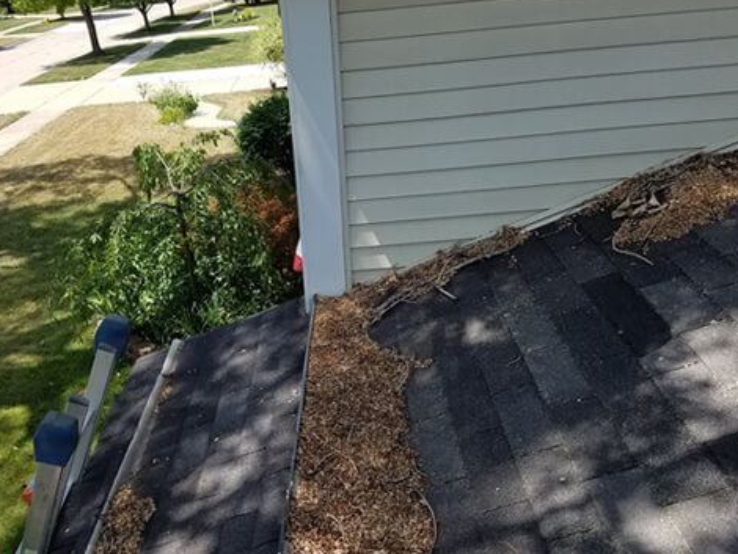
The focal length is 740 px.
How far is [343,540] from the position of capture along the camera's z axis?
2.49 metres

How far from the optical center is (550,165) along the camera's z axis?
3980 millimetres

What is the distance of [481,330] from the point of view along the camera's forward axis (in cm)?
342

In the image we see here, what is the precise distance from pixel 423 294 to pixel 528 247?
610 mm

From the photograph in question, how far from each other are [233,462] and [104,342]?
3.23ft

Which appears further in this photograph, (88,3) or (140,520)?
(88,3)

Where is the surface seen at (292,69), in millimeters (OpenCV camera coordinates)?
(-376, -1017, 3589)

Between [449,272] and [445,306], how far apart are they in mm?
287

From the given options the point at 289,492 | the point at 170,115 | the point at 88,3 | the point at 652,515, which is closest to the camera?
the point at 652,515

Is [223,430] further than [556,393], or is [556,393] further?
[223,430]

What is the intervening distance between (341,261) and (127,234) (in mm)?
3045

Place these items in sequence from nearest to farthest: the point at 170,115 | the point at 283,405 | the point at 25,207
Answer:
the point at 283,405, the point at 25,207, the point at 170,115

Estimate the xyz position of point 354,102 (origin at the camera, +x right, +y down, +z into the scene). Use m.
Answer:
(-0.08, -0.88, 3.72)

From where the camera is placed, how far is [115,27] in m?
41.3

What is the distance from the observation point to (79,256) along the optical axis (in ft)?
22.1

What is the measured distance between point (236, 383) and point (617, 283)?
2.01 m

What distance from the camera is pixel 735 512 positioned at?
2.07 m

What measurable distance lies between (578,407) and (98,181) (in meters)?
12.5

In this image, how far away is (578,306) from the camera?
330 centimetres

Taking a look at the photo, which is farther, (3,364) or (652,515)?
(3,364)

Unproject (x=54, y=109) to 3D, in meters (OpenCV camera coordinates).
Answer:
(-8.69, -4.64, 19.83)

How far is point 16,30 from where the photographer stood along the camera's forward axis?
4503 cm

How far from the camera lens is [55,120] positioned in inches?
728
